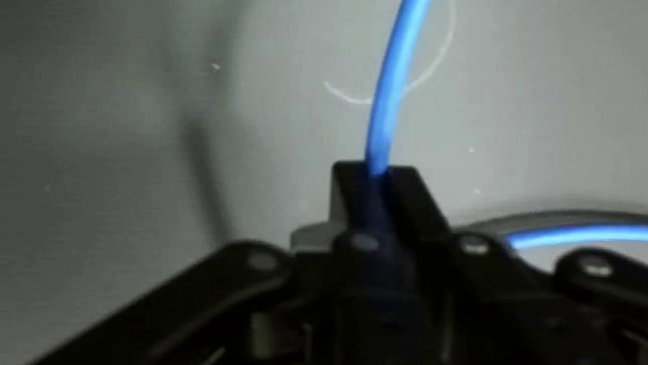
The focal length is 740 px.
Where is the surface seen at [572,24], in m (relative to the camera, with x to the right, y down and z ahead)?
(0.082, -0.053, 0.252)

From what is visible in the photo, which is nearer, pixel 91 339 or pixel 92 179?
pixel 91 339

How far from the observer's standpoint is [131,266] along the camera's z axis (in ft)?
0.786

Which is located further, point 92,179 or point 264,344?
point 92,179

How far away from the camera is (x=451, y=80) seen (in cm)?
24.8

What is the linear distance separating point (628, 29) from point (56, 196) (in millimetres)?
196

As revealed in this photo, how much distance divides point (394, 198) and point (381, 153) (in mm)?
13

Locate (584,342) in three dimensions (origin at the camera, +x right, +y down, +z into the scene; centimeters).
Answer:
(3.3, 2.0, 10.0)

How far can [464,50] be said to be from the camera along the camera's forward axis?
246 mm

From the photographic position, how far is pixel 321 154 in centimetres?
24.4

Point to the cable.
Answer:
(418, 2)

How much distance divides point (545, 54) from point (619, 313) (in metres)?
0.149

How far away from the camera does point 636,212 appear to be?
0.278m

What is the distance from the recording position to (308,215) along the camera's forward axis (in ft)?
0.817

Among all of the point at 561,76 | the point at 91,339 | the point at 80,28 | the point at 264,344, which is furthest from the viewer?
the point at 561,76

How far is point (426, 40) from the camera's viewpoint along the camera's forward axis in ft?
0.793

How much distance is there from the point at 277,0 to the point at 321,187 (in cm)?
6.3

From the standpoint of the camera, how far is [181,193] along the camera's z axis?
23.7 cm
